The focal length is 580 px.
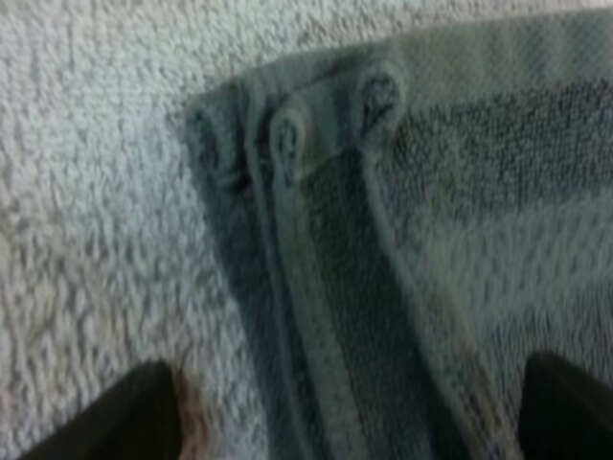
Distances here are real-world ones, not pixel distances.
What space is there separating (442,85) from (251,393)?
70 millimetres

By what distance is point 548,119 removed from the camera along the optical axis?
0.419 feet

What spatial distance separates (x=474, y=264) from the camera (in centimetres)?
11.9

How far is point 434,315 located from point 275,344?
0.03m

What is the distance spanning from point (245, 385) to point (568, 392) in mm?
52

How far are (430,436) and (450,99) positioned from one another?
66 mm

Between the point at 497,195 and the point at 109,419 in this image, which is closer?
the point at 109,419

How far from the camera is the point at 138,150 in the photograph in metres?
0.11

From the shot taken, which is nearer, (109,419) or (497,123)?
(109,419)

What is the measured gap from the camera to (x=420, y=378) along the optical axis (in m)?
0.11

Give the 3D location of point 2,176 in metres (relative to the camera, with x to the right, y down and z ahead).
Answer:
(-0.052, -0.010, 0.097)

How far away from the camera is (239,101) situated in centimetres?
9.8

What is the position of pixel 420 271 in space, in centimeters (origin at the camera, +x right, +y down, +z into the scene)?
(1.9, 0.6, 11.0)

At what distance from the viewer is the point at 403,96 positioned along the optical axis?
0.356 ft

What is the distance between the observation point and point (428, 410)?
11.0 centimetres

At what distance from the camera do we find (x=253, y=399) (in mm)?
103

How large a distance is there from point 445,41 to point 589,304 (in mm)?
65

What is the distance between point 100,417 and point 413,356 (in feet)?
0.18

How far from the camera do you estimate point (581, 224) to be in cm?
13.0

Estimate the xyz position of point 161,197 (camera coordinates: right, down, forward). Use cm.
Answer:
(-3.0, -0.8, 10.9)
